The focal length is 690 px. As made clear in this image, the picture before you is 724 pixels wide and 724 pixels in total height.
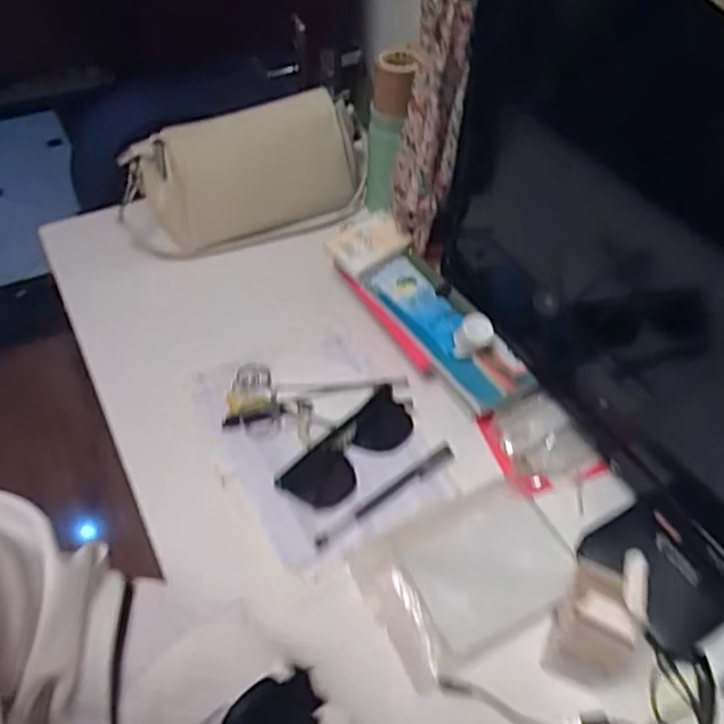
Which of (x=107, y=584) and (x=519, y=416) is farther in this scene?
(x=519, y=416)

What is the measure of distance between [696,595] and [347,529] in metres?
0.259

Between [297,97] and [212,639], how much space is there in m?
0.538

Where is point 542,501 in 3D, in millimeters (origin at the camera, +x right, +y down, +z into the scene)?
(146, 113, 561)

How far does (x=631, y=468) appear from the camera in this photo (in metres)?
0.578

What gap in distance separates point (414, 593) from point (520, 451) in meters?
0.163

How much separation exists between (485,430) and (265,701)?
0.338 meters

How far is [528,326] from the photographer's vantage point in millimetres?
622

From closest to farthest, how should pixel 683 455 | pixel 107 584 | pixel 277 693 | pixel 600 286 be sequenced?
pixel 277 693, pixel 107 584, pixel 683 455, pixel 600 286

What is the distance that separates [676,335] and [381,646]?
1.379 feet

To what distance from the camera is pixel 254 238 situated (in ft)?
2.445

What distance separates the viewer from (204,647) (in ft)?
1.153

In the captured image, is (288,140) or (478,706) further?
(288,140)

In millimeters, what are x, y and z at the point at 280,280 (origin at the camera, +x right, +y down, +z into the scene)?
(-84, -84, 712)

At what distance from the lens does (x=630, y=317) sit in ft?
2.243

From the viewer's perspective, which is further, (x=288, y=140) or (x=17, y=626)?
(x=288, y=140)

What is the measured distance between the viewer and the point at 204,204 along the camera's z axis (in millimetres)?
736

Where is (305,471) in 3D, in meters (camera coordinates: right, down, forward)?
(-0.046, 0.089, 0.561)

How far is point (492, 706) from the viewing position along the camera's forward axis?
46.8cm

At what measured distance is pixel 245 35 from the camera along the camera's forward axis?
0.835 meters

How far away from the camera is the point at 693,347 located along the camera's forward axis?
2.196 feet

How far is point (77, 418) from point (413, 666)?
4.767 feet

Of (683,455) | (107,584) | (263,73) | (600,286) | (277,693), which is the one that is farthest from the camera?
(263,73)
